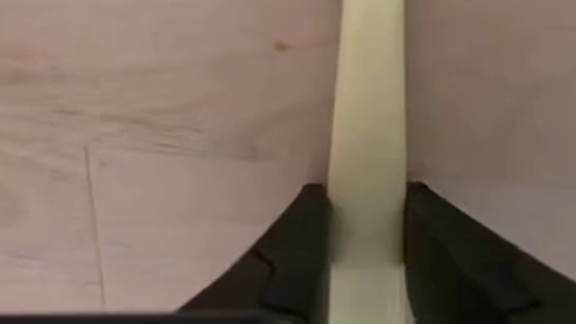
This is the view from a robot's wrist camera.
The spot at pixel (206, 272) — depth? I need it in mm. Around 121 mm.
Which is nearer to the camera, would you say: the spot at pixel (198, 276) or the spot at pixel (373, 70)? The spot at pixel (373, 70).
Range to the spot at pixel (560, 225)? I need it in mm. Around 105 mm.
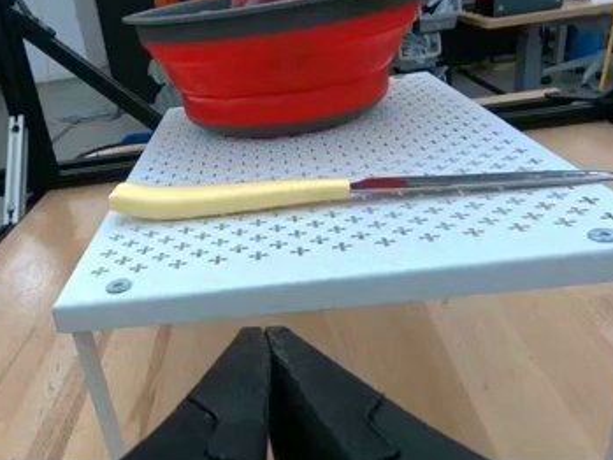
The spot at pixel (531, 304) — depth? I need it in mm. Around 424 mm.
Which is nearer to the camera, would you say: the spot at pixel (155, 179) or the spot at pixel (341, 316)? The spot at pixel (155, 179).
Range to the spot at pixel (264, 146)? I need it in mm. Around 334 mm.
